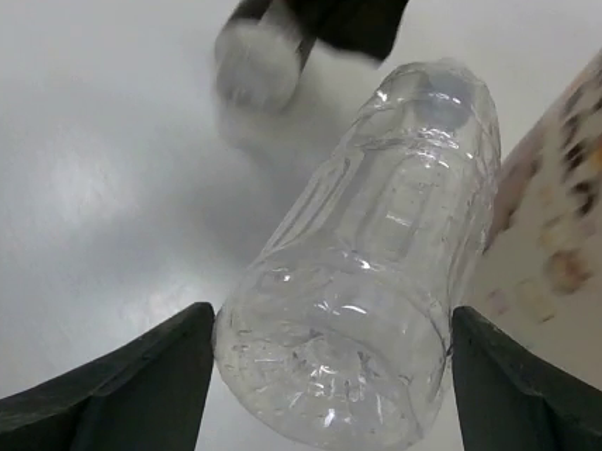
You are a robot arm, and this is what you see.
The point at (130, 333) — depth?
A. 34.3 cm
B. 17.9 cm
A
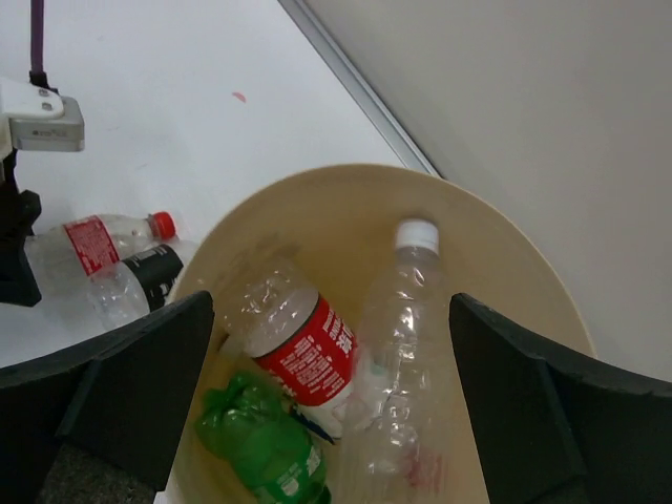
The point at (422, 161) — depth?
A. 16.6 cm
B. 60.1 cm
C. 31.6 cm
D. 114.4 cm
B
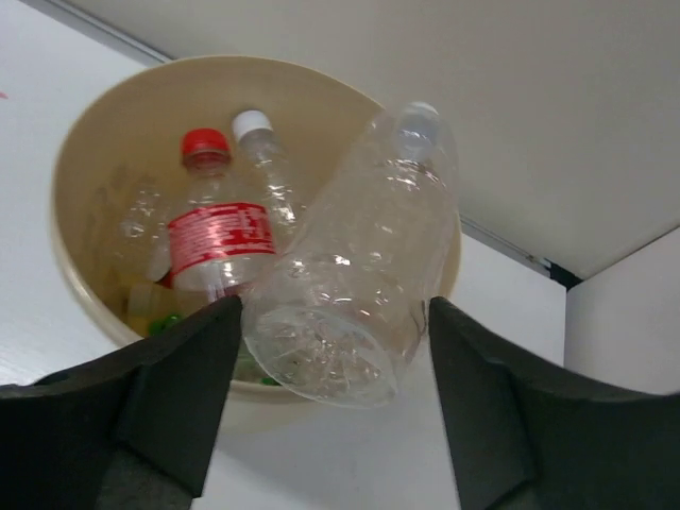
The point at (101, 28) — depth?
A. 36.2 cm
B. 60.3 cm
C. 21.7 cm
B
